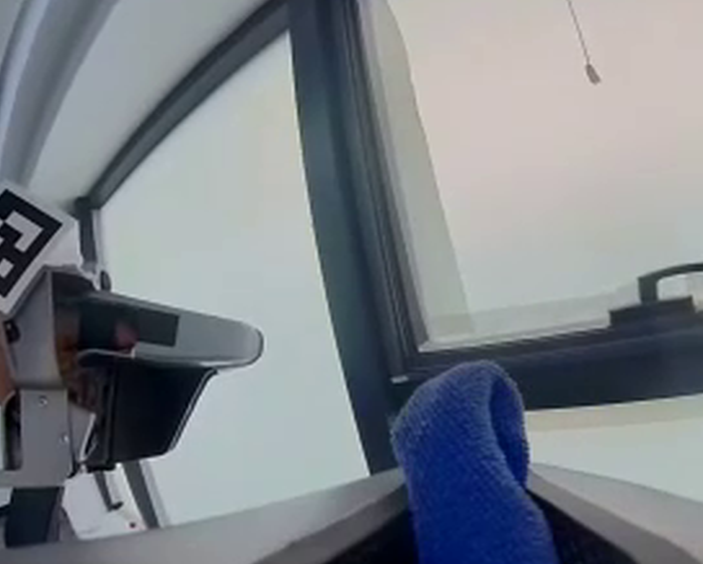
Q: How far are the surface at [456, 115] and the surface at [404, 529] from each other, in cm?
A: 66.6
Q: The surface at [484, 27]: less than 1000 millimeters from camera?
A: yes
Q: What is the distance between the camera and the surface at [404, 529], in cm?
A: 7.7
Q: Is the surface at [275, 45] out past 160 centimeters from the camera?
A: no
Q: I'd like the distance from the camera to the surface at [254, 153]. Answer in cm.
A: 98.0
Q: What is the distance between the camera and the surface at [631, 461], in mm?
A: 459
